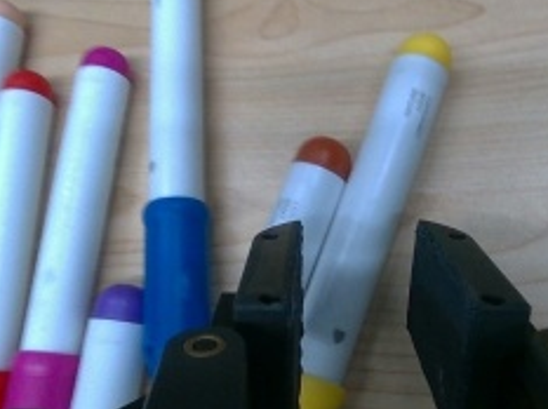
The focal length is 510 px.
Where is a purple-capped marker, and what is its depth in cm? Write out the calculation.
Pixel: (111, 367)
Endpoints: (83, 354), (141, 366)
Apparent size = sqrt((141 - 83)^2 + (366 - 354)^2) = 59 px
True size: about 1.4 cm
Depth = focal length * true size / apparent size = 510 * 1.4 / 59 = 12.1 cm
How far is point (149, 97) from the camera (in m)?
0.157
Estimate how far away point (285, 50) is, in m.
0.151
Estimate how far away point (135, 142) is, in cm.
15.4
